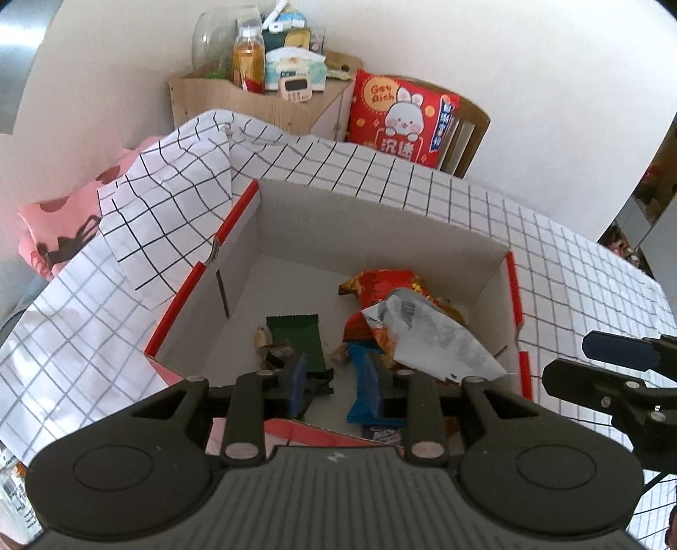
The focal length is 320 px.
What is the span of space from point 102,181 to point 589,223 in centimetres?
175.8

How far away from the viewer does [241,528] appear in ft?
0.123

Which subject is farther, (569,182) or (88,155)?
(569,182)

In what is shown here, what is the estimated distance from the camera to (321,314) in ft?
1.131

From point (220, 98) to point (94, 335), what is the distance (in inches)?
20.47

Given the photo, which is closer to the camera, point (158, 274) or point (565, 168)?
point (158, 274)

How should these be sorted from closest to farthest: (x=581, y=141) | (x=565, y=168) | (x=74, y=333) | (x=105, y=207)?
(x=74, y=333), (x=105, y=207), (x=581, y=141), (x=565, y=168)

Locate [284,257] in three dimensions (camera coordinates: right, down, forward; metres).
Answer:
(-0.061, -0.030, 0.379)

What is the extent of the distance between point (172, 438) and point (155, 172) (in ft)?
1.647

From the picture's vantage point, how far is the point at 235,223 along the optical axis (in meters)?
0.273

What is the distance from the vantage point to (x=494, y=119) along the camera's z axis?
96.1 cm

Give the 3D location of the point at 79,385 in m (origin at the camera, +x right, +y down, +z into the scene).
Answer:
(-0.263, 0.106, 0.233)

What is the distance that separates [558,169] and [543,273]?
0.914m

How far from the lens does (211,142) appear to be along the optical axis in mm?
459

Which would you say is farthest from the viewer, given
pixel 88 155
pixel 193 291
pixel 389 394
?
pixel 88 155

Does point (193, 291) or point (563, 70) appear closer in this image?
point (193, 291)

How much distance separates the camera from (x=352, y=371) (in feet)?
1.008

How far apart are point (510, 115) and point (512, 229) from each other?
2.464 feet

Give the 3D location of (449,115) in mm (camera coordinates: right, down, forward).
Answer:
(389, -569, 926)

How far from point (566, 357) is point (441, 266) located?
241 mm

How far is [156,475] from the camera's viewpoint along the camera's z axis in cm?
4.6

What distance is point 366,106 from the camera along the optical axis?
3.015 feet

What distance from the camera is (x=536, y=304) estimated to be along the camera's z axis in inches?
15.89
